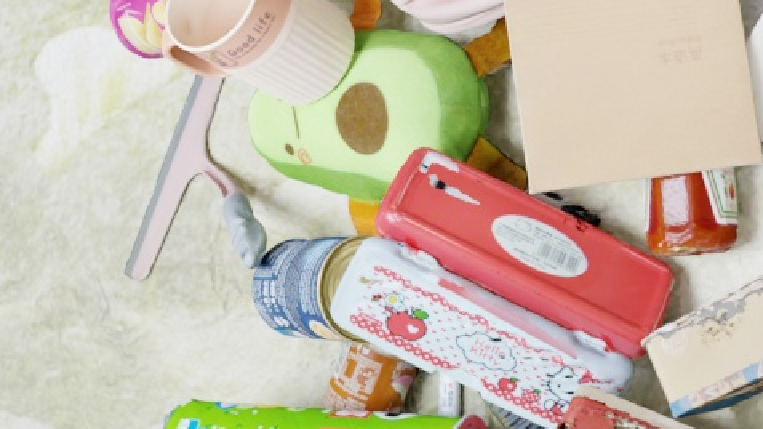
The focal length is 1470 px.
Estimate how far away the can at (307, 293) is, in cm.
104.7
